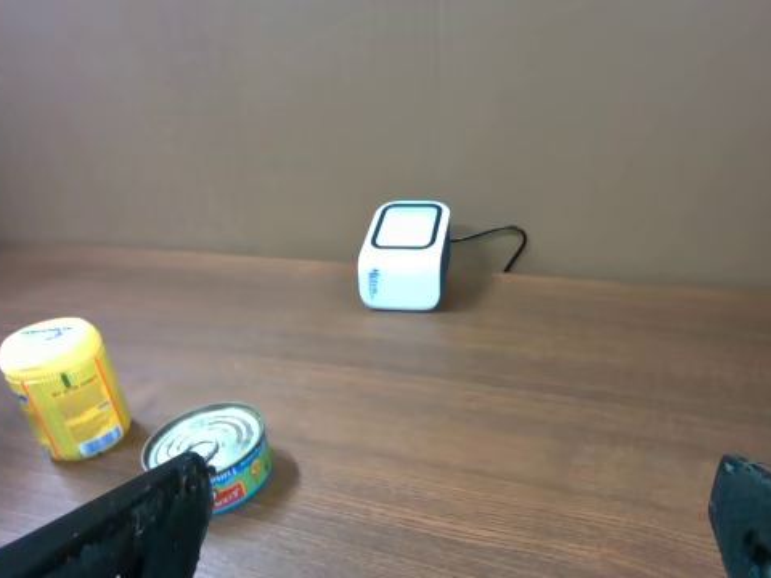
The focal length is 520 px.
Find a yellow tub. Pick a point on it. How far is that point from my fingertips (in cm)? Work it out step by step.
Where the fingertips would meet: pixel (460, 478), depth: about 9.5 cm
Yellow tub: pixel (65, 390), depth: about 34.2 cm
Ahead = object depth - fingertip depth = 34.2 - 9.5 = 24.7 cm
Right of the fingertips: about -26.2 cm
Down from the fingertips: about 3.4 cm
Straight-line distance = sqrt(ahead^2 + right^2 + down^2) = sqrt(24.7^2 + (-26.2)^2 + 3.4^2) = 36.2 cm
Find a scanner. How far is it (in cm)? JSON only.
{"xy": [405, 254], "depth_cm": 54.8}
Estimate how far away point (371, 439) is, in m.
0.378
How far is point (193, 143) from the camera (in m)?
0.699
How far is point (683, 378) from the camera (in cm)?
43.1
